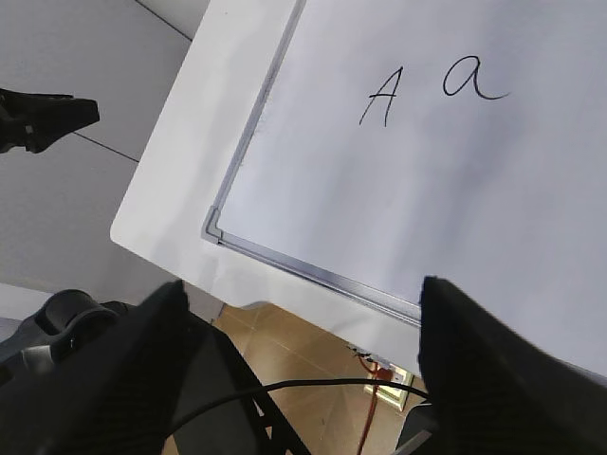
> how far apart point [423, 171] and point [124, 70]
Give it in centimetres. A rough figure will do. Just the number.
99
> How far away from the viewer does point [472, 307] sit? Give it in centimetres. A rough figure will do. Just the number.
10
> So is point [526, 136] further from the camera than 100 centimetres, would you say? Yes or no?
No.
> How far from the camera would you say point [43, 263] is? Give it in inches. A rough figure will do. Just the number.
47
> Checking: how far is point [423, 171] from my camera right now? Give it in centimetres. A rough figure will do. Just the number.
45
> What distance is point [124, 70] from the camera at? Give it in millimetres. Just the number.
1192
